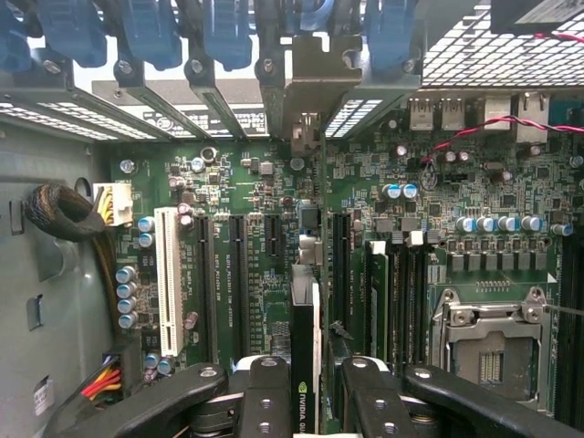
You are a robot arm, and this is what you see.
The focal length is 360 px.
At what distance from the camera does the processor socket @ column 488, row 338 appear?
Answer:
About 22.2 cm from the camera.
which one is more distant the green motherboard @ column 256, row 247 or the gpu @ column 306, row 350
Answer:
The green motherboard is further.
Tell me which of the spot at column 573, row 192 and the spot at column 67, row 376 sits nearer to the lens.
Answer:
It looks like the spot at column 67, row 376 is nearer.
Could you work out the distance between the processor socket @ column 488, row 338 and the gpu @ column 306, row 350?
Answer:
Estimated: 14.4 cm.
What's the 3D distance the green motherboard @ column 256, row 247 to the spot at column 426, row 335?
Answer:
That's roughly 11.8 cm.
